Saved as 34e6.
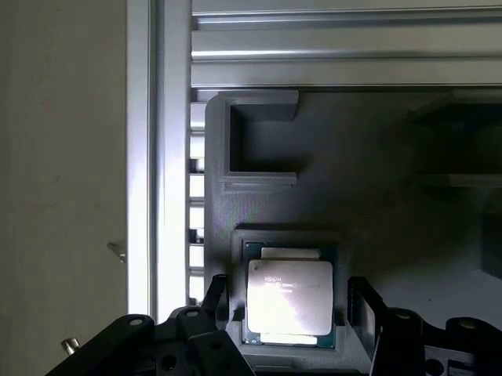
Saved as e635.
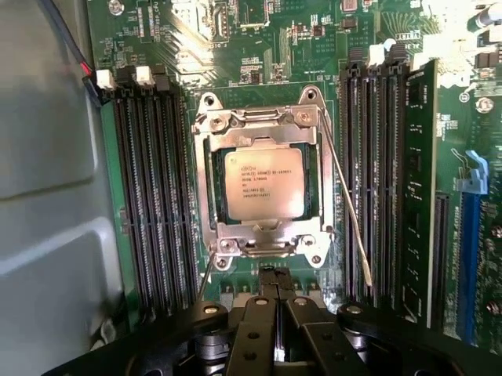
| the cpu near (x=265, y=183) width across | 0.043 meters |
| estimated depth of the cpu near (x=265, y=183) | 0.169 meters |
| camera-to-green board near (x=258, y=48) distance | 0.166 meters |
